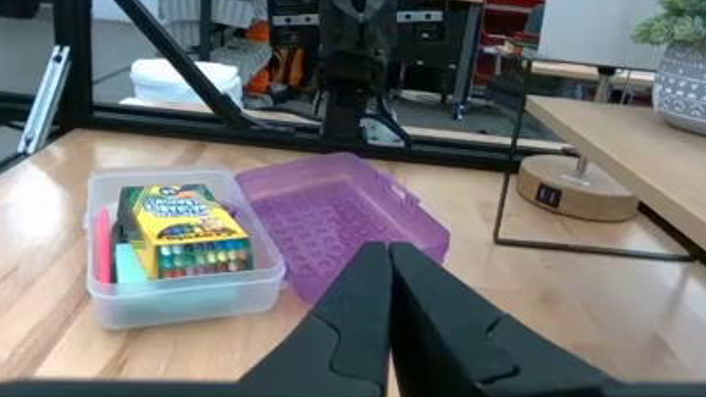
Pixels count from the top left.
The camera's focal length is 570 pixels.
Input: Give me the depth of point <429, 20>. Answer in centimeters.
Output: It's about 57.7 centimeters away.
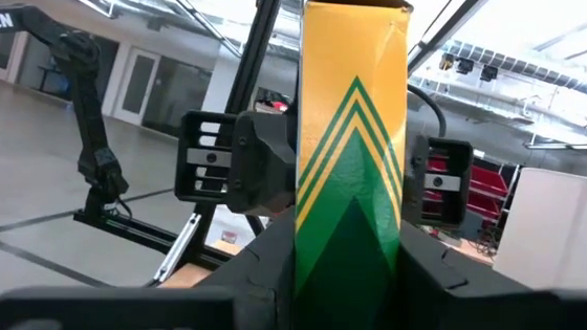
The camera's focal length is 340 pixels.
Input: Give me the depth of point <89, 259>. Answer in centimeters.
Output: It's about 229.7 centimeters away.
